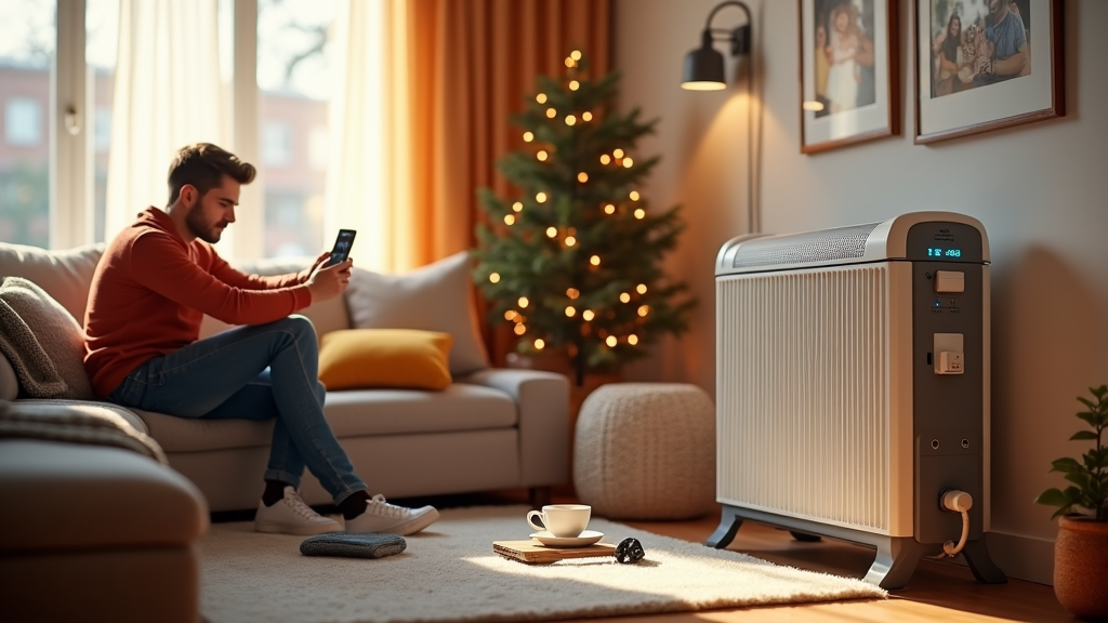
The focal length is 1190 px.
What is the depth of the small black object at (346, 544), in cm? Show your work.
Opposite edges: (300, 543), (406, 547)
True span ≈ 26.0 cm
Span in the image = √((406 - 300)² + (547 - 543)²) = 106 px
Depth = focal length × true span / span in the image = 1190 × 26.0 / 106 = 291.9 cm
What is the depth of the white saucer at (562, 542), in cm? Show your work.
Opposite edges: (530, 537), (603, 536)
True span ≈ 17.8 cm
Span in the image = √((603 - 530)² + (537 - 536)²) = 73 px
Depth = focal length × true span / span in the image = 1190 × 17.8 / 73 = 290.2 cm
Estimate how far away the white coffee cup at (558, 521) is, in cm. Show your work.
Opposite edges: (527, 519), (590, 519)
True span ≈ 15.1 cm
Span in the image = 590 - 527 = 63 px
Depth = focal length × true span / span in the image = 1190 × 15.1 / 63 = 285.2 cm
